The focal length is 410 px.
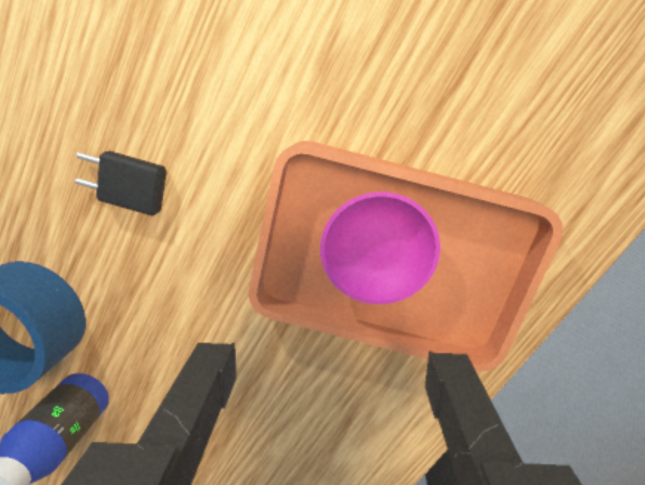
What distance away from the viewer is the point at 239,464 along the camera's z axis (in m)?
0.38

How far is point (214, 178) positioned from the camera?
0.30 metres

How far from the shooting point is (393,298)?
0.29 meters

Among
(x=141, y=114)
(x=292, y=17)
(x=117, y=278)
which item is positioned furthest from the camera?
(x=117, y=278)

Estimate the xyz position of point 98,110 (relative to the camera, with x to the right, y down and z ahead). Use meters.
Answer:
(-0.157, -0.093, 0.287)

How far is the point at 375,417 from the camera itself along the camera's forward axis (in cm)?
35.3

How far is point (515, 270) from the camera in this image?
0.30 meters

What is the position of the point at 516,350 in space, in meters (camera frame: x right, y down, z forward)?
(0.154, 0.086, 0.321)

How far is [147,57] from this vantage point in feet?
0.90

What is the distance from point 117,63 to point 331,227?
7.17 inches

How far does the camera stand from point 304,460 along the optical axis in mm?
375

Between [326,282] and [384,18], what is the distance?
184mm

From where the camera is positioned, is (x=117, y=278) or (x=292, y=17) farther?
(x=117, y=278)

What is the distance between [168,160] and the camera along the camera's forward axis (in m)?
0.29

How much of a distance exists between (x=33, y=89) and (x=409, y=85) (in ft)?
0.85

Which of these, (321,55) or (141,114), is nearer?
(321,55)
